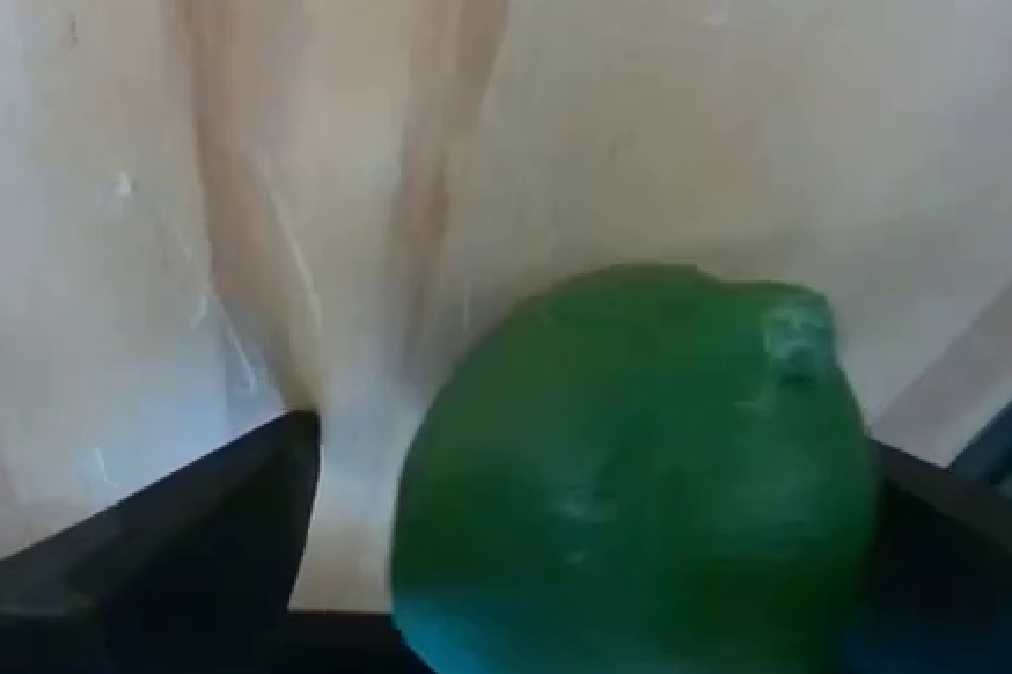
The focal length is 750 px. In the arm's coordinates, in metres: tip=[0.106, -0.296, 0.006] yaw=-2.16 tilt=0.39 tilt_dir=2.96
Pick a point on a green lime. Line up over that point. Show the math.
Green lime: at (635, 496)
Going straight down, the gripper lands at: (550, 443)
Error right in the image ≈ 0.001 m
Error up in the image ≈ 0.024 m, after correcting for the viewing angle (in raw pixels, the point is below the landing spot)
Image right, in the arm's axes = (cos(yaw), sin(yaw)) = (cos(-2.16), sin(-2.16)) = (-0.556, -0.831)
Image up, in the arm's axes = (-sin(yaw), cos(yaw)) = (0.831, -0.556)
Move = error right · image right + error up · image up = 0.001 · (-0.556, -0.831) + 0.024 · (0.831, -0.556) = (0.019, -0.014) m
Goal = tip + move = (0.106, -0.296) + (0.019, -0.014) = (0.125, -0.310) m
Distance to move = √(0.019² + (-0.014)²) = 0.024 m
Lined up to begin with (within 0.02 m)? 0.024 ≥ 0.02, so no
